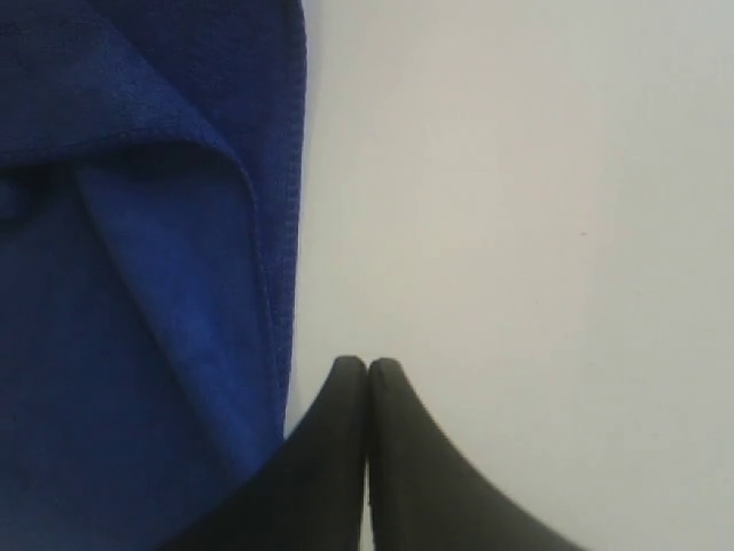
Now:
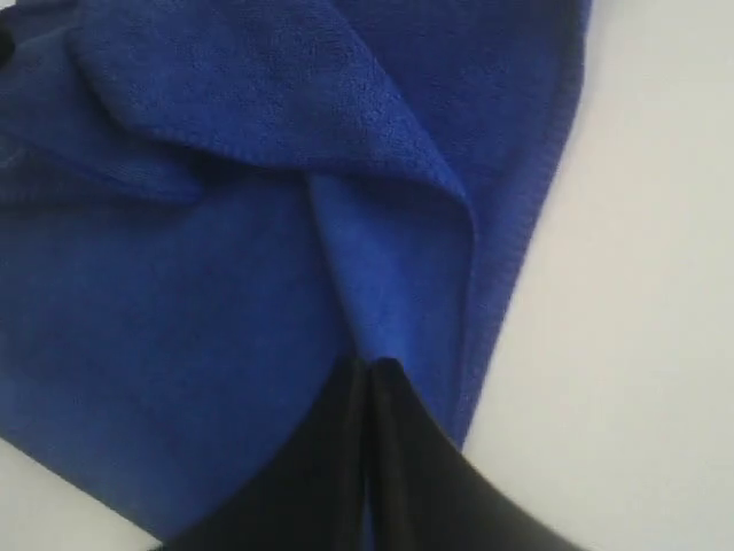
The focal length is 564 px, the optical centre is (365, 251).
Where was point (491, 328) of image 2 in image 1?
[287, 278]
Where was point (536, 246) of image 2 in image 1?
[308, 188]
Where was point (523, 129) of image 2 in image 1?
[267, 78]
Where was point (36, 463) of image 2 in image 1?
out of view
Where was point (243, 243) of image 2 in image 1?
[33, 262]
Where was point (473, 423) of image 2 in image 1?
[294, 371]
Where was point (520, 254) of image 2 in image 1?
[295, 200]
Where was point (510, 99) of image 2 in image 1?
[247, 52]
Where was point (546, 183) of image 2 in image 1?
[301, 125]
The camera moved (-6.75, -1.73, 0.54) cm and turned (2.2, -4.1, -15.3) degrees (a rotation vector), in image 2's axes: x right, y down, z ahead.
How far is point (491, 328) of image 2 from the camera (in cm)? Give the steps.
In image 1: (287, 278)
Lens distortion: small
With the camera's turn undone = (287, 278) rotated by (-2.2, 4.1, 15.3) degrees = (320, 283)
Shift in x = 320 - 491 = -171 px
Pixels from centre = 320 - 365 = -45 px
Depth = (focal length * move right - pixels from centre * move ahead) / shift = (564 * (-6.75) - (-45) * 0.54) / (-171) = (-3807 - (-24.3)) / (-171) = -3782.7 / (-171) = 22.1 cm
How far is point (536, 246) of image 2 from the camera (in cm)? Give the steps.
In image 1: (308, 188)
Lens distortion: small
With the camera's turn undone = (308, 188) rotated by (-2.2, 4.1, 15.3) degrees = (364, 202)
Shift in x = 364 - 536 = -172 px
Pixels from centre = 364 - 365 = -1 px
Depth = (focal length * move right - pixels from centre * move ahead) / shift = (564 * (-6.75) - (-1) * 0.54) / (-172) = (-3807 - (-0.54)) / (-172) = -3806.46 / (-172) = 22.1 cm
